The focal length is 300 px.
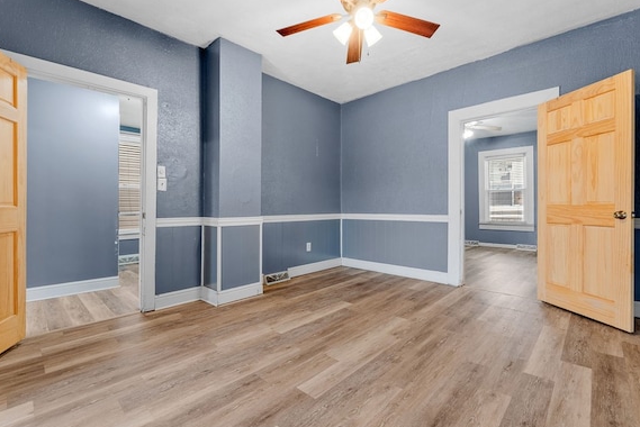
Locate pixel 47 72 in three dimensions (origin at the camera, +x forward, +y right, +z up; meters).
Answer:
(2.41, -2.11, 1.10)

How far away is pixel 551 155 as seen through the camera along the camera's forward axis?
2.83 m

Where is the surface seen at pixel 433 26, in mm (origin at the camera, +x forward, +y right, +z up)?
(2082, 801, 1315)

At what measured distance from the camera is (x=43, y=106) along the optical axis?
3.44m

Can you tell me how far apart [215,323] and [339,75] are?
3263 mm

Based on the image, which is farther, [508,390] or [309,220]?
[309,220]

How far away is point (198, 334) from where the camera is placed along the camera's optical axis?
2380 millimetres

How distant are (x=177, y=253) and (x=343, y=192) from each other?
8.96 feet

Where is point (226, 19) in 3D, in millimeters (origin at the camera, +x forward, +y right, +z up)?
(2779, -847, 1772)

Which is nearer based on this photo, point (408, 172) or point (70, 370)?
point (70, 370)

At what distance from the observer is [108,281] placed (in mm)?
3828

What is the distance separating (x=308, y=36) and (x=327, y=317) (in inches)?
108

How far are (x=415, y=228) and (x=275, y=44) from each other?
9.26 feet

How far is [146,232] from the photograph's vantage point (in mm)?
2924

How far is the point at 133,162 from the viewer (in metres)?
5.65

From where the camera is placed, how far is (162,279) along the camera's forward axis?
3.01 metres

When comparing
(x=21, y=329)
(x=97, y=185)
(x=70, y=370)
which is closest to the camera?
(x=70, y=370)

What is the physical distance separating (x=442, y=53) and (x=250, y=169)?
2498mm

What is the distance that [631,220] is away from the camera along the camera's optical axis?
2.23m

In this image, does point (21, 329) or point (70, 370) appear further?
point (21, 329)

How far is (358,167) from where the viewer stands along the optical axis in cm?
476

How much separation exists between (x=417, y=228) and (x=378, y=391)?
275cm

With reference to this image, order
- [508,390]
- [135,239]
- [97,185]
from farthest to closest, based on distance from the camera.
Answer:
[135,239] → [97,185] → [508,390]
